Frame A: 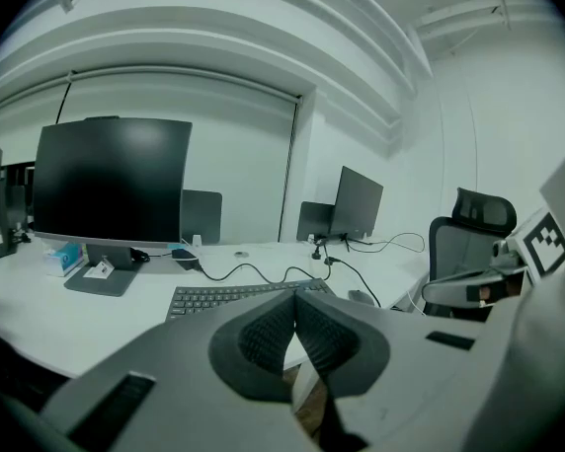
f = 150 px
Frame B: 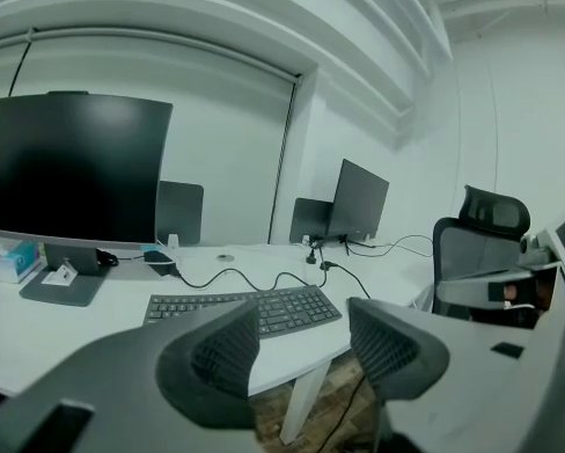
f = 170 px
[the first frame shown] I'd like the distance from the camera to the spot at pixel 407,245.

111.8 cm

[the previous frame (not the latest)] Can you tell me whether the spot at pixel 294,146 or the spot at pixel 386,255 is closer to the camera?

The spot at pixel 386,255

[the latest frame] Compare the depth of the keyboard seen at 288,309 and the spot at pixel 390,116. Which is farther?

The spot at pixel 390,116

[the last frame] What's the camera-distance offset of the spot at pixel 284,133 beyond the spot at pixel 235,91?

19.5 cm

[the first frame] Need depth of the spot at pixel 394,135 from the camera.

111.5 cm

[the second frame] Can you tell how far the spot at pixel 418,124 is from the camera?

108.9 cm

